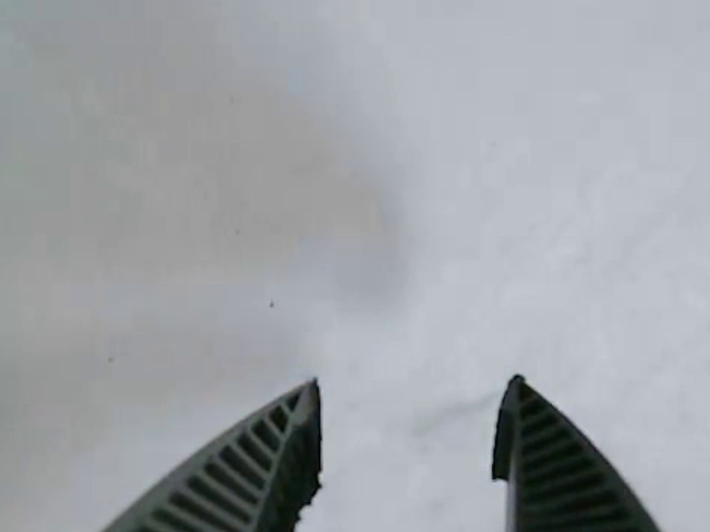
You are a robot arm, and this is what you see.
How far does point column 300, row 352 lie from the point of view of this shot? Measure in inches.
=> 5.9
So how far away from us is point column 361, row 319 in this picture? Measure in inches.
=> 6.0
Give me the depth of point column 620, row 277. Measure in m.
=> 0.163
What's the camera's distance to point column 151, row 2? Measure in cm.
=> 14.8
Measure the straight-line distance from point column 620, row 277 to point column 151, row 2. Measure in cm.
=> 12.3
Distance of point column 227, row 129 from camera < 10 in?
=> yep
